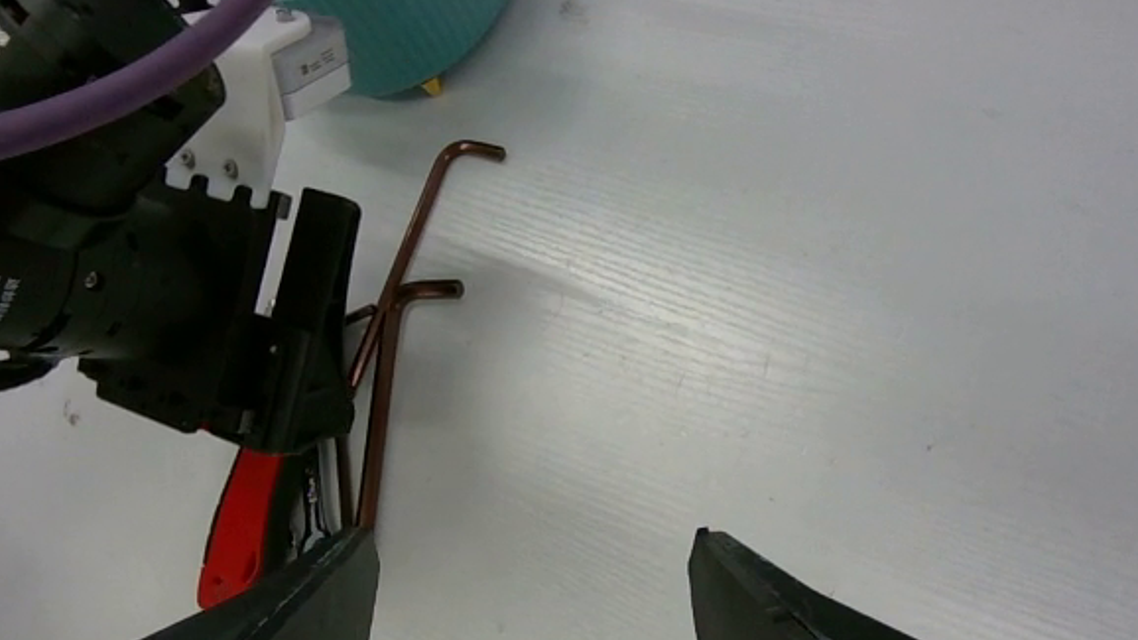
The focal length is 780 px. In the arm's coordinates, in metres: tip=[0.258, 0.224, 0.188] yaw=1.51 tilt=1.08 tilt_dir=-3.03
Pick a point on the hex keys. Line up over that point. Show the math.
Hex keys: pixel (388, 363)
Where the gripper would land: (675, 573)
Error right in the picture ~ -0.135 m
Error up in the picture ~ 0.103 m
Picture right, in the arm's axes = (cos(yaw), sin(yaw)) = (cos(1.51), sin(1.51)) = (0.061, 0.998)
Picture up, in the arm's axes = (-sin(yaw), cos(yaw)) = (-0.998, 0.061)
Move = error right * picture right + error up * picture up = -0.135 * (0.061, 0.998) + 0.103 * (-0.998, 0.061) = (-0.111, -0.128) m
Target = tip + move = (0.258, 0.224) + (-0.111, -0.128) = (0.147, 0.096) m
Distance to move = sqrt((-0.111)**2 + (-0.128)**2) = 0.169 m
Lined up already (within 0.02 m)? 0.169 >= 0.02, so no
